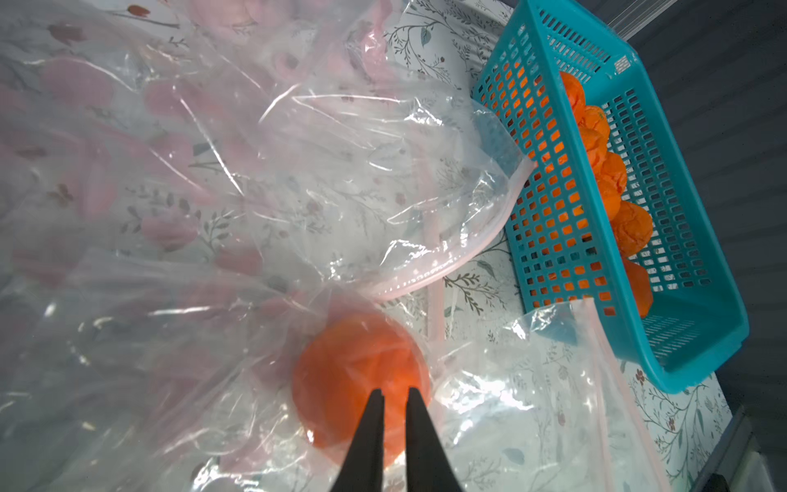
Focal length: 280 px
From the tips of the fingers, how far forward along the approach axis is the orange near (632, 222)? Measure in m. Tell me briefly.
0.247 m.
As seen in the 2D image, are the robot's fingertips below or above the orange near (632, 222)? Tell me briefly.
In the 2D image, the robot's fingertips are below the orange near (632, 222).
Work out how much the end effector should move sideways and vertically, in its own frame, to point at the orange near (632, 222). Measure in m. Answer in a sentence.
Shift 0.289 m to the right and 0.039 m down.
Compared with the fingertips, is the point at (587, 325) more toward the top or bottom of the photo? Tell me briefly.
The point at (587, 325) is nearer the top of the photo than the fingertips.
